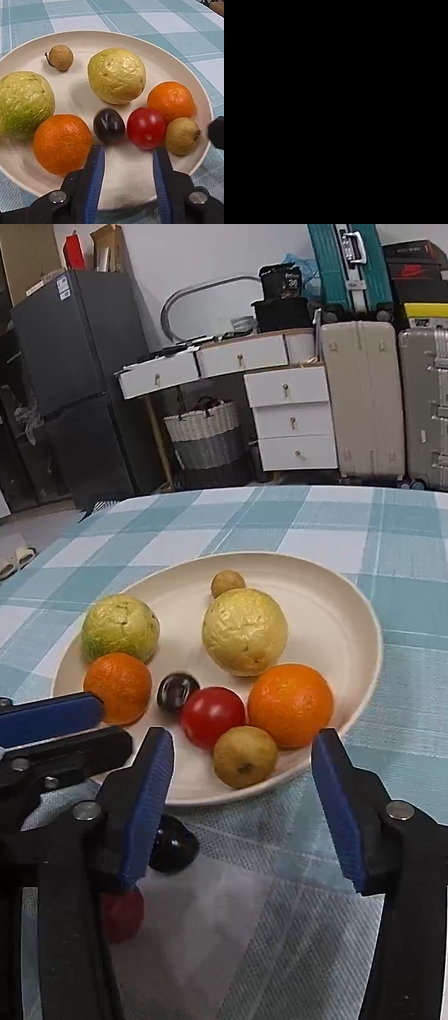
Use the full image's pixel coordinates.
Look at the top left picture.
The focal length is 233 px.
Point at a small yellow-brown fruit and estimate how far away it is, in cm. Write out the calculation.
Location: (182, 135)
Edge pixels: (178, 156), (186, 117)
Apparent span = sqrt((186 - 178)**2 + (156 - 117)**2) = 40 px
True span ~ 3.0 cm
Depth = focal length * true span / apparent span = 233 * 3.0 / 40 = 17.5 cm
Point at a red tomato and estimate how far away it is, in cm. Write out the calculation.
Location: (146, 127)
Edge pixels: (142, 150), (149, 108)
Apparent span = sqrt((149 - 142)**2 + (150 - 108)**2) = 43 px
True span ~ 3.2 cm
Depth = focal length * true span / apparent span = 233 * 3.2 / 43 = 17.3 cm
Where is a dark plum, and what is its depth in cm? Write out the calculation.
Location: (108, 126)
Edge pixels: (105, 108), (112, 144)
Apparent span = sqrt((112 - 105)**2 + (144 - 108)**2) = 37 px
True span ~ 2.7 cm
Depth = focal length * true span / apparent span = 233 * 2.7 / 37 = 17.0 cm
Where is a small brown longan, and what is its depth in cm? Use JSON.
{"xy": [60, 58], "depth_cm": 21.7}
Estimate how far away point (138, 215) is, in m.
0.141
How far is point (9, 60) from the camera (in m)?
0.198
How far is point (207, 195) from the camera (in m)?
0.079
